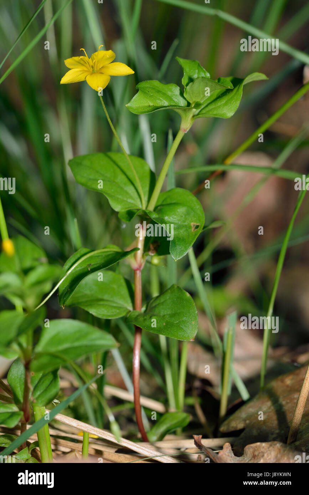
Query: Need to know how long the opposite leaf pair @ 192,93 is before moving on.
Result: That's around 1.1 inches.
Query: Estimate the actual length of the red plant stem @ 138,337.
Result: Around 1.8 inches, longest side.
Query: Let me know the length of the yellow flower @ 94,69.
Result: Roughly 0.5 inches at its longest.
